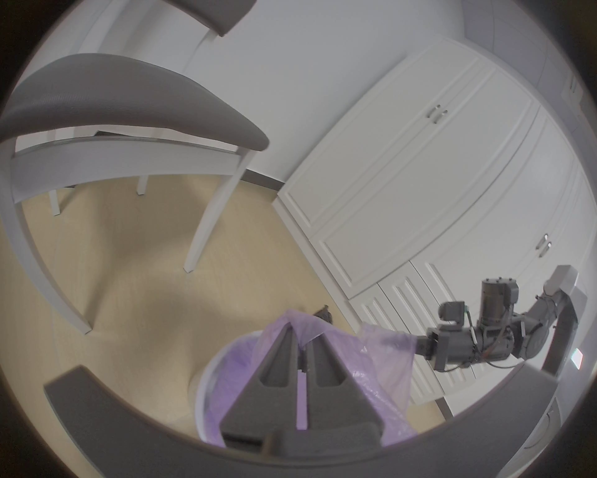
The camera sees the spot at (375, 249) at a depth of 716mm.
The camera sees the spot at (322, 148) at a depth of 861mm.
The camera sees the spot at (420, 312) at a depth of 580mm.
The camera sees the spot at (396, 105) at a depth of 593mm.
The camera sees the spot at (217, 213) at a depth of 331mm.
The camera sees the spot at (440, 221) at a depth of 541mm.
